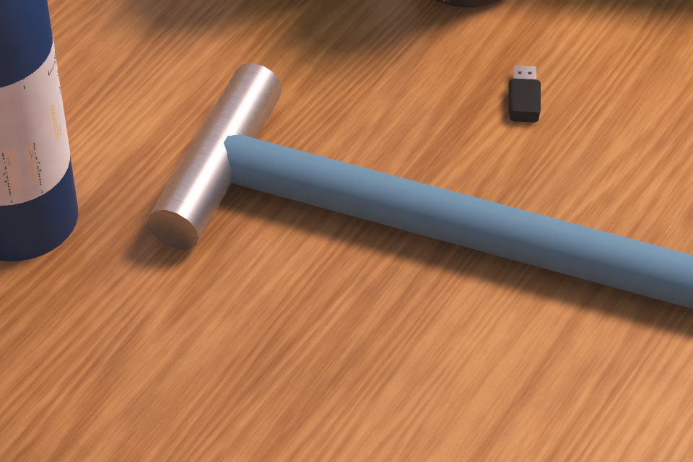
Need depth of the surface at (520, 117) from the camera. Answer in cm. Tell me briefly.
Somewhere near 101.2 centimetres.

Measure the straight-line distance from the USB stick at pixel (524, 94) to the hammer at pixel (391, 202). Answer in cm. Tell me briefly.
Close to 11.5 centimetres.

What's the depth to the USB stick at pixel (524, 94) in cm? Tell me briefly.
101.6 centimetres, roughly.

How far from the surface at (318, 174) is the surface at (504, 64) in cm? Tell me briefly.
~14.6 centimetres

